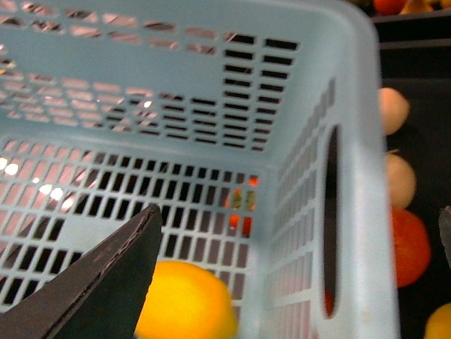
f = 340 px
State the lateral offset of the lemon at 187,309 with respect to the gripper tips. Use mm. Just the number. Positive means left. Answer: +64
How much more must the gripper move forward for its fingers to be level with the lemon at 187,309 in mm? Just the number. Answer: 67
